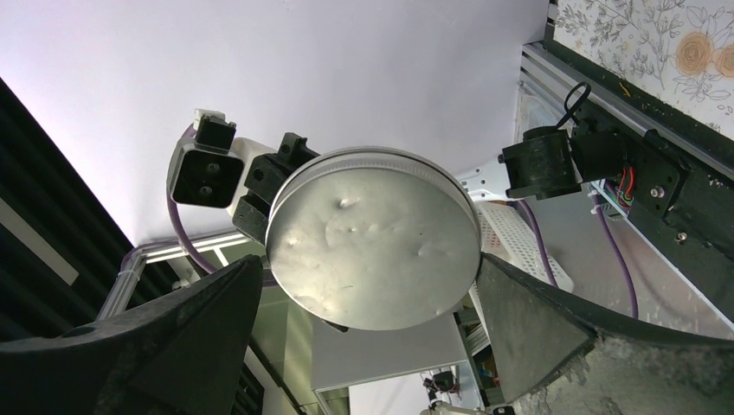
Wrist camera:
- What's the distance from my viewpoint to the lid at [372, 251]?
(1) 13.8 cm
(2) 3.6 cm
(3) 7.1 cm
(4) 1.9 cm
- 1
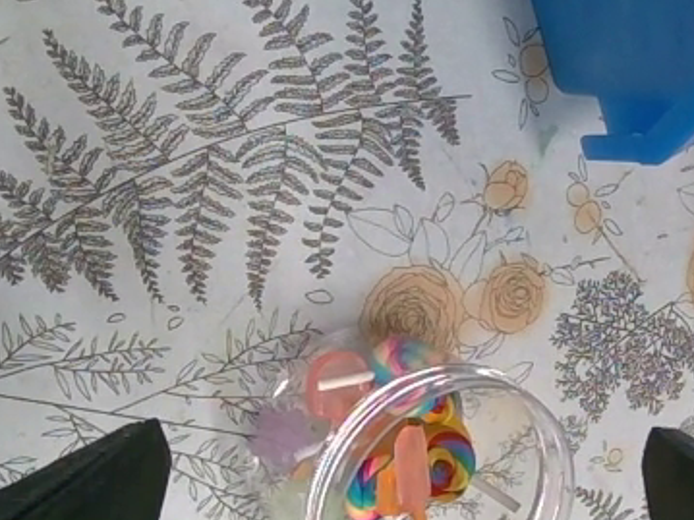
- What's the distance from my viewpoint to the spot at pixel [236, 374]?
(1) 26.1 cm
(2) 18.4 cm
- 1
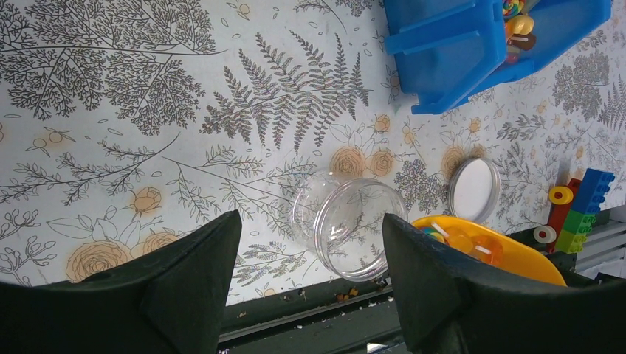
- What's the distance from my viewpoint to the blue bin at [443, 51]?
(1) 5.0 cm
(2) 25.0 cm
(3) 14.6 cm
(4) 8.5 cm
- 2
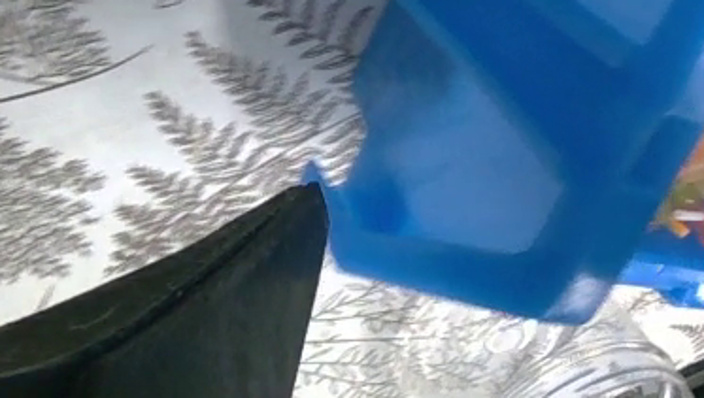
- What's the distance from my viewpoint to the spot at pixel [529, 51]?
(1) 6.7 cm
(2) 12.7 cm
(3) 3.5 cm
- 2
